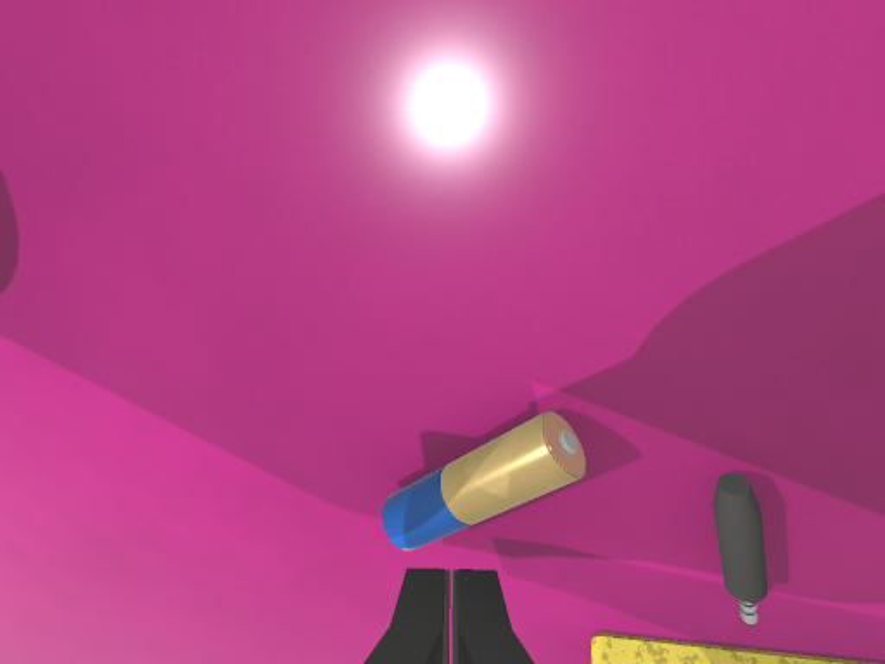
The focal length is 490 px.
[INFO] planar fingertip move to the battery located at (486, 481): Right: 7 mm, then up: 37 mm
[INFO] the plug located at (740, 542) distance from fingertips: 65 mm
[INFO] estimated depth of the battery located at (486, 481): 99 mm
[INFO] the spot at pixel (54, 471) approach depth from the fingertips: 43 mm
[INFO] three-part fingertip move to the spot at pixel (398, 391): Left: 12 mm, then up: 50 mm, then forward: 7 mm
[INFO] vertical TCP jog to the spot at pixel (33, 246) in wrist frame: Up: 81 mm
[INFO] the spot at pixel (54, 471) lateral side relative to the gripper: Left
